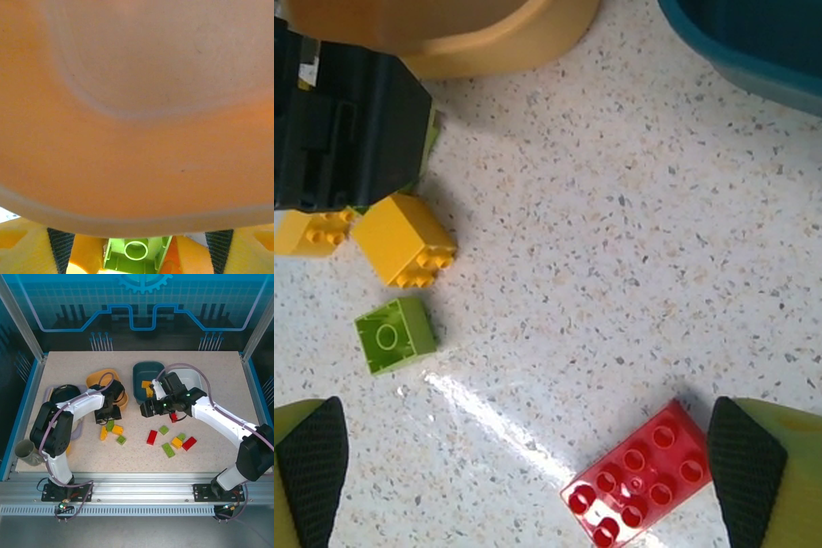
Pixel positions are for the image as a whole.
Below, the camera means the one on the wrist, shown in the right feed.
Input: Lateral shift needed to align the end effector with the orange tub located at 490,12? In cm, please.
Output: 1.8 cm to the left, more or less.
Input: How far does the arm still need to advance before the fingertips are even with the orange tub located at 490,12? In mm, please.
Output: 241 mm.
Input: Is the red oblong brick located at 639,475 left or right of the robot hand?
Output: From what I can see, right.
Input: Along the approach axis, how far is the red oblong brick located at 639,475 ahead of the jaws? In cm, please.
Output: About 8.3 cm along the axis.
